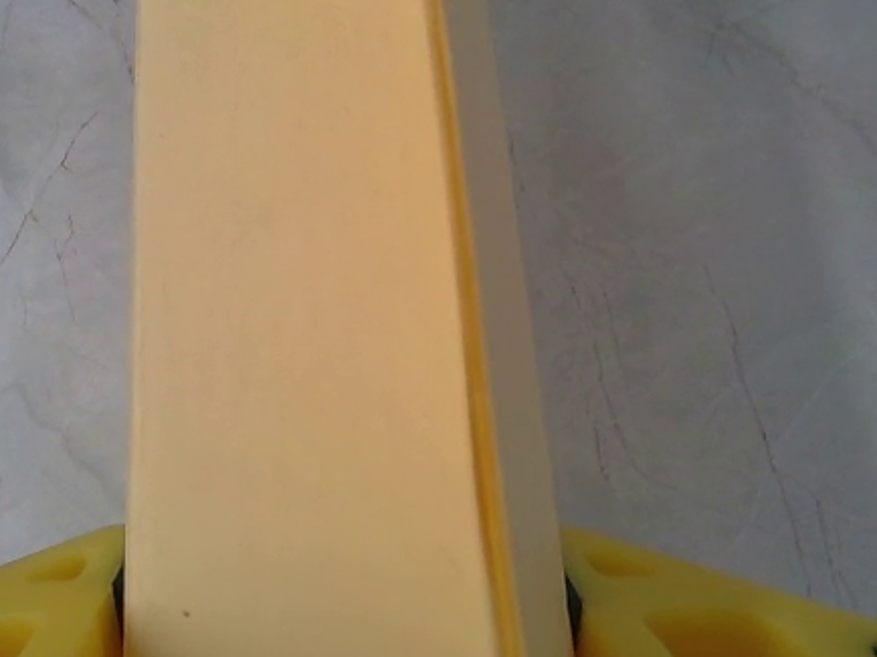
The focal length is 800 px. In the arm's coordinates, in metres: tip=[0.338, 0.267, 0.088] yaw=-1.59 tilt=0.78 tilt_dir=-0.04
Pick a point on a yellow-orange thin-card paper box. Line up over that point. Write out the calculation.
Yellow-orange thin-card paper box: pixel (346, 583)
Where the gripper would land: (338, 573)
Offset right in the picture ≈ 0.000 m
Offset up in the picture ≈ 0.000 m
Picture right, in the arm's axes = (cos(yaw), sin(yaw)) = (cos(-1.59), sin(-1.59)) = (-0.019, -1.000)
Picture up, in the arm's axes = (-sin(yaw), cos(yaw)) = (1.000, -0.019)
Move = offset right · picture right + offset up · picture up = 0.000 · (-0.019, -1.000) + 0.000 · (1.000, -0.019) = (0.000, 0.000) m
Goal = tip + move = (0.338, 0.267) + (0.000, 0.000) = (0.338, 0.267) m
Distance to move = √(0.000² + 0.000²) = 0.000 m
Lined up already (within 0.02 m)? 0.000 < 0.02, so yes
